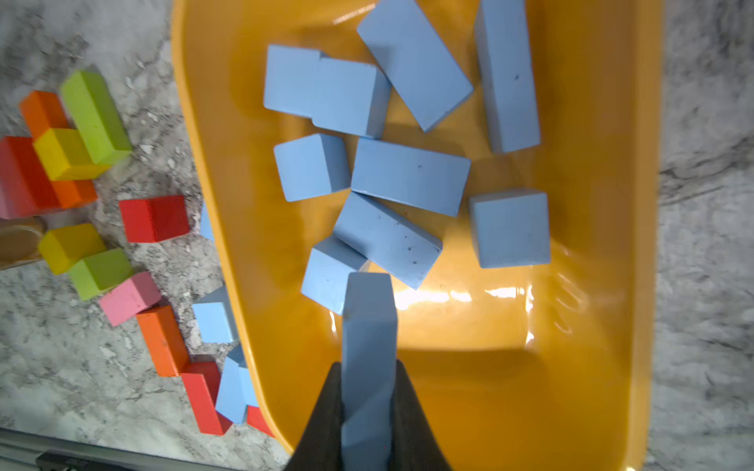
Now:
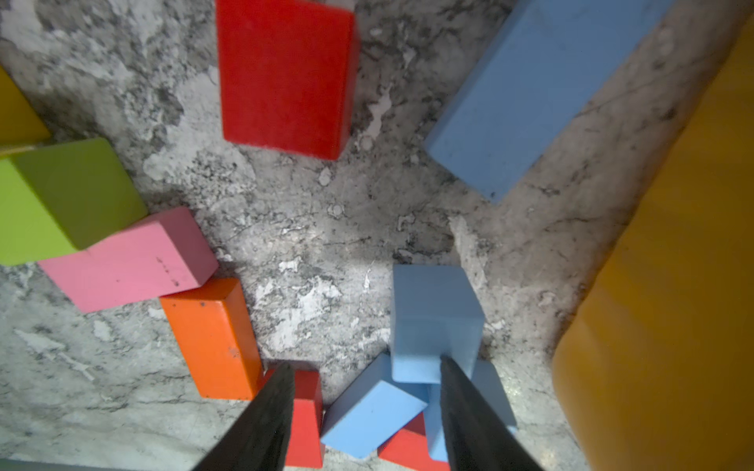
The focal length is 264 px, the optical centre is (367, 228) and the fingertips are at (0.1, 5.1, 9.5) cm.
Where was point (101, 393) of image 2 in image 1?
[130, 387]
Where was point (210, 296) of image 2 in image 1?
[151, 311]
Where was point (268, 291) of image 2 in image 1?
[183, 310]
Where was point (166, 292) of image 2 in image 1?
[137, 311]
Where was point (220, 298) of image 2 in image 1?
[154, 311]
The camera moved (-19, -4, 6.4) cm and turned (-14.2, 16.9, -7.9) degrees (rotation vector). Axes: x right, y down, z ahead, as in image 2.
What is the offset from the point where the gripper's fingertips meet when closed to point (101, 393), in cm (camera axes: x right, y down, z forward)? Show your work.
Match in image 1: (130, 387)
Lens distortion: small
Without the rotation = (130, 387) rotated by (14.2, -16.9, 7.9) degrees = (-43, 305)
Disparity in x = -43 - 101 = -144 px
Pixels from centre = -43 - 367 = -410 px
Depth = (focal length × move right - pixels from centre × move ahead) / disparity = (264 × (-19) - (-410) × 6.4) / (-144) = (-5016 - (-2624)) / (-144) = -2392 / (-144) = 16.6 cm
Right of the camera ≈ -16.8 cm
Down from the camera ≈ 9.7 cm
From the fingertips = (right, down, depth) - fingertips = (-16.8, 9.7, 16.6) - (0.1, 5.1, 9.5) = (-16.9, 4.6, 7.1) cm
Is that point where the fingertips would close? no
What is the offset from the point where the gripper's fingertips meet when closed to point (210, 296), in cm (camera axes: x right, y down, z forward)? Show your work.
Match in image 1: (151, 311)
Lens distortion: small
Without the rotation = (151, 311) rotated by (14.2, -16.9, 7.9) degrees = (-21, 214)
Disparity in x = -21 - 210 = -231 px
Pixels from centre = -21 - 367 = -388 px
Depth = (focal length × move right - pixels from centre × move ahead) / disparity = (264 × (-19) - (-388) × 6.4) / (-231) = (-5016 - (-2483.2)) / (-231) = -2532.8 / (-231) = 11.0 cm
Right of the camera = (x - centre x) × depth / focal length = (210 - 367) × 11.0 / 264 = -6.5 cm
Down from the camera = (y - centre y) × depth / focal length = (296 - 228) × 11.0 / 264 = 2.8 cm
From the fingertips = (right, down, depth) - fingertips = (-6.5, 2.8, 11.0) - (0.1, 5.1, 9.5) = (-6.6, -2.3, 1.5) cm
Is that point where the fingertips would close? no
